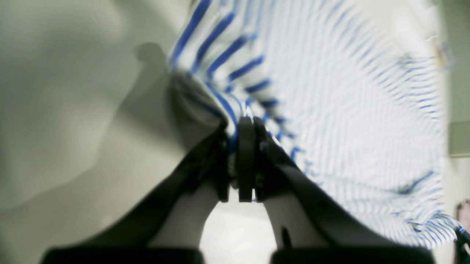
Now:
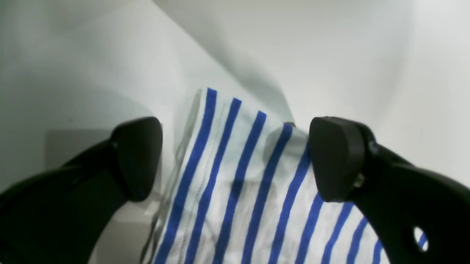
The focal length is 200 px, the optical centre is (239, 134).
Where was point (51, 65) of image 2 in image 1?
out of view
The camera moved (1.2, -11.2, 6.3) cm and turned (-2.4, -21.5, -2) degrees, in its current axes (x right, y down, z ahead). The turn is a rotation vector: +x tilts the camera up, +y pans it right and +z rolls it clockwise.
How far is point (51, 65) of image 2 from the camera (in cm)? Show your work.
Match in image 1: out of view, so can't triangulate
Depth: about 11.4 cm
